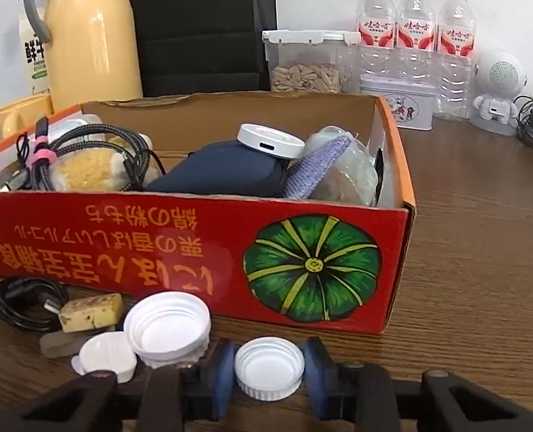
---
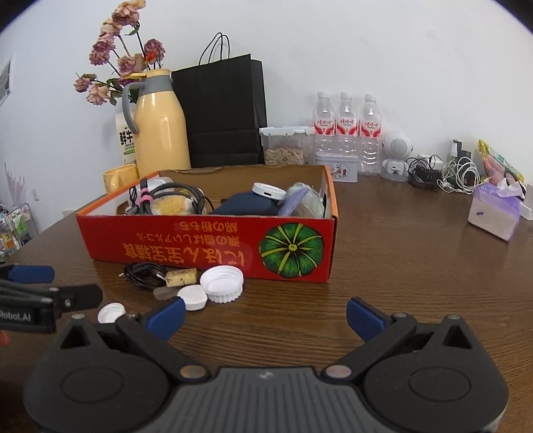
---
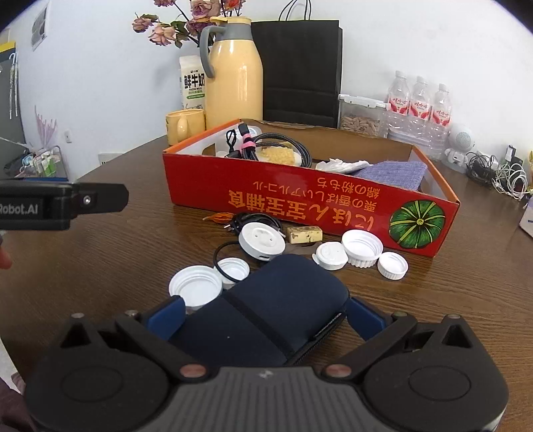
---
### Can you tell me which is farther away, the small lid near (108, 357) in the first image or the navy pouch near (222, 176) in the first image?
navy pouch

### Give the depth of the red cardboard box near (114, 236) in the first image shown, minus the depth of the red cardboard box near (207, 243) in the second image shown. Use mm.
-62

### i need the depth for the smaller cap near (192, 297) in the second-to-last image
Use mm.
214

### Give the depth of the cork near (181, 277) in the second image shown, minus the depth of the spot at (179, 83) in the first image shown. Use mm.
-346

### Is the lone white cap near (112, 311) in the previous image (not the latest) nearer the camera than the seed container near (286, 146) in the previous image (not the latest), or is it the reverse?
lone white cap

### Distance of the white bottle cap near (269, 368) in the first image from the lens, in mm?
121

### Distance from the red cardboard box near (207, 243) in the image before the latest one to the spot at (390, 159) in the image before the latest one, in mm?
579

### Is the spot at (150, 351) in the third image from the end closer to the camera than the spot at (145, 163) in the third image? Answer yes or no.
yes

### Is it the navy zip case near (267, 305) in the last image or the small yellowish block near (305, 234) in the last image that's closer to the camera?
navy zip case

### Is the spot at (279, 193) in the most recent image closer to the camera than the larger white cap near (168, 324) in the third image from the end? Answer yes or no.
no

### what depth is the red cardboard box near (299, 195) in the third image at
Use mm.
239

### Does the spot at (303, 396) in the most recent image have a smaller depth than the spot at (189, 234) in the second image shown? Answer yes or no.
yes

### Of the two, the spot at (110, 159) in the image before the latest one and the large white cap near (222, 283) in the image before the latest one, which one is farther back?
spot at (110, 159) in the image before the latest one

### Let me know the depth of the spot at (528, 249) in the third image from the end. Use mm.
240

